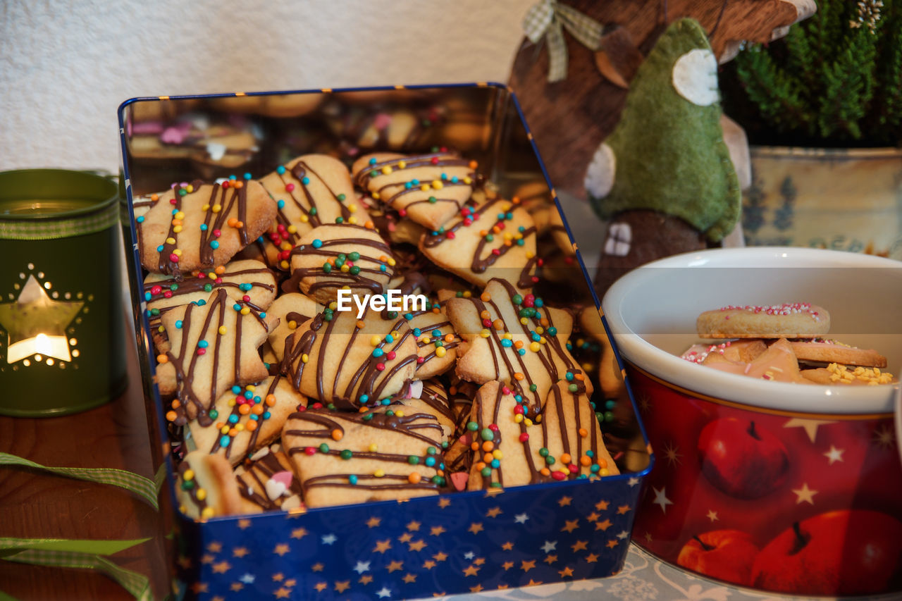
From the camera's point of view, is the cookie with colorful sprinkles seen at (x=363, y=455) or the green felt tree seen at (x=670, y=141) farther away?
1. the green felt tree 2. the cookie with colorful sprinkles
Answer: 1
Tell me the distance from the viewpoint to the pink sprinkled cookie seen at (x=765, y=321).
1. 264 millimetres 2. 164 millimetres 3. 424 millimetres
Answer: 3
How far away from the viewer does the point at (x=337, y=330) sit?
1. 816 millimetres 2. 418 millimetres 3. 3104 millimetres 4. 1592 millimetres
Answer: 2
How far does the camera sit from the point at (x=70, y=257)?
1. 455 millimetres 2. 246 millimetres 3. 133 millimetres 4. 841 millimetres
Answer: 1
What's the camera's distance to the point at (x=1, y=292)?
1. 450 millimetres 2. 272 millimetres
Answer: 1
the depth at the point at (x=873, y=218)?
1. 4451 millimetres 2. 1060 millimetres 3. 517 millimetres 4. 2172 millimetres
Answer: 3
